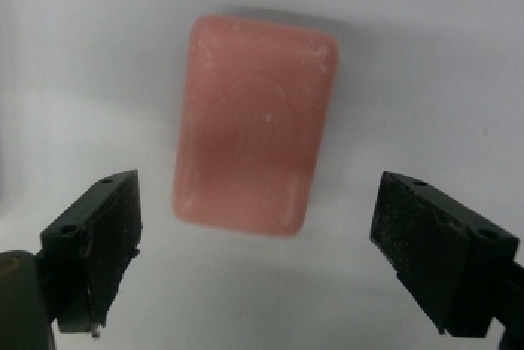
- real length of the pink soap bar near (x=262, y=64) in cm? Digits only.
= 7.3
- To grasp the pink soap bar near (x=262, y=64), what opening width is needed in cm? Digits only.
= 5.0
